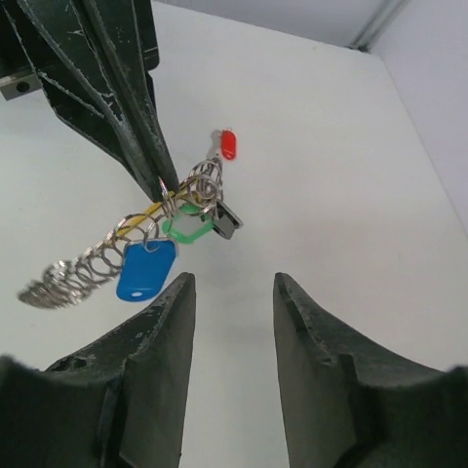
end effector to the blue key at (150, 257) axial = 1.0in
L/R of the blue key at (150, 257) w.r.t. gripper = left
